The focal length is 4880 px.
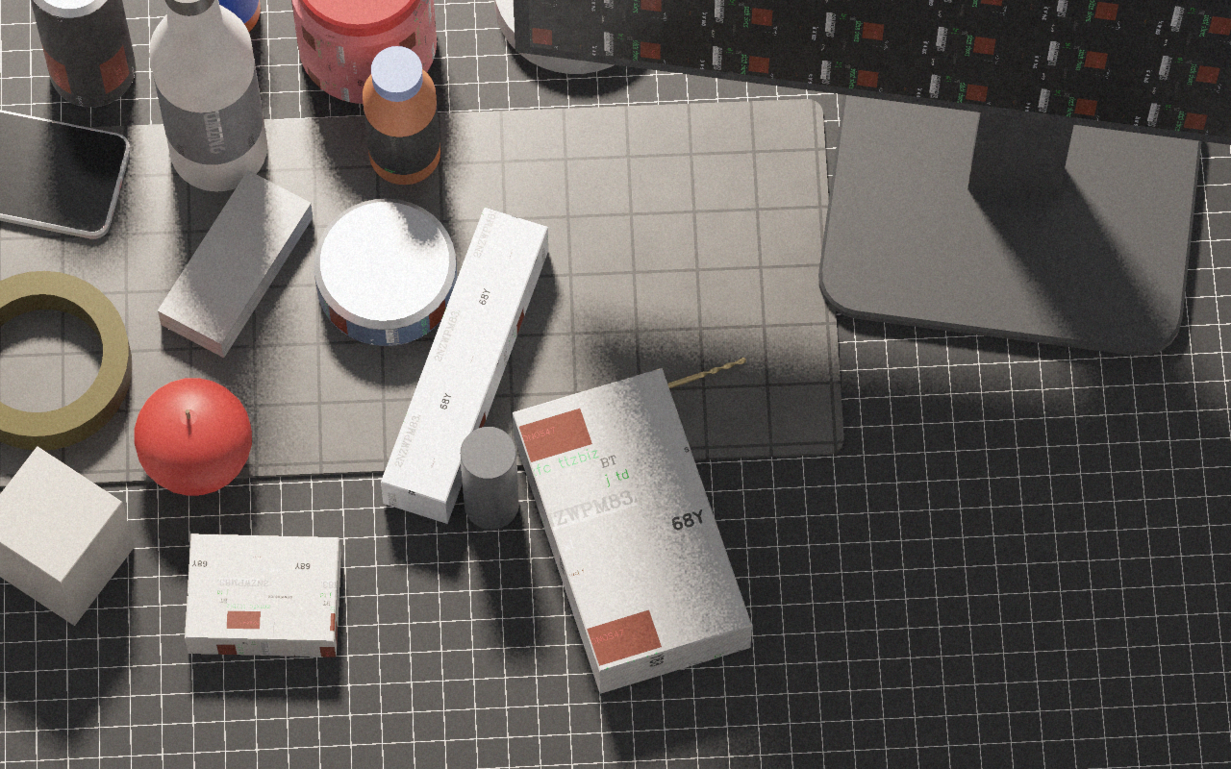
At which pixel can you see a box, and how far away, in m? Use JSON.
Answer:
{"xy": [263, 595], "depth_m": 2.848}

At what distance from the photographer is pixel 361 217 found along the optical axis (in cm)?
292.6

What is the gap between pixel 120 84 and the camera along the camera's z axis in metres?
2.98

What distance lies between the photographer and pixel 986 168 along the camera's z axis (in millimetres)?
2929

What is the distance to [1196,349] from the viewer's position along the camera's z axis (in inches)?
115.60

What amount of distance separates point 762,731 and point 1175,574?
264 mm

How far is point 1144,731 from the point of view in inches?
112.14

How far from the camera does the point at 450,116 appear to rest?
2.99 m

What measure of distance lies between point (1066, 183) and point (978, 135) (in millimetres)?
99

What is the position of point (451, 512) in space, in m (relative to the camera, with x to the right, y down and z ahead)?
(-0.097, 0.076, 2.894)

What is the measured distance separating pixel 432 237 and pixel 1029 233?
1.184 feet

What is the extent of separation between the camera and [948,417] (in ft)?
9.58

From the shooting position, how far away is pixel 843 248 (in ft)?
9.67

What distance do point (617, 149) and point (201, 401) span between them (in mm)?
315

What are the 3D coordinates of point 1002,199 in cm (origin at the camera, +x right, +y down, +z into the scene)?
(23.5, -11.2, 295.8)
